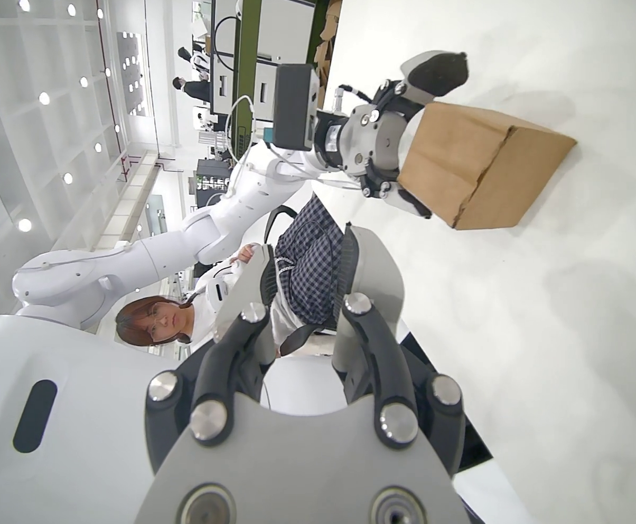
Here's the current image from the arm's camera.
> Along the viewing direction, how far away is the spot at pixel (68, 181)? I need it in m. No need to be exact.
4.04
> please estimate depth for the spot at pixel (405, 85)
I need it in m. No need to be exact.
0.21
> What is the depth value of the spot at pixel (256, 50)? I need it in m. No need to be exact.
0.69
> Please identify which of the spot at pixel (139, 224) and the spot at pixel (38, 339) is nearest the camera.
spot at pixel (38, 339)
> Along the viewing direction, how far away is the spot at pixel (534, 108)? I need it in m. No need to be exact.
0.19
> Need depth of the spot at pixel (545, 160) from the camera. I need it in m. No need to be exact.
0.17
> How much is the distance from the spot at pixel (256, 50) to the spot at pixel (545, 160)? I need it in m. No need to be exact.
0.84
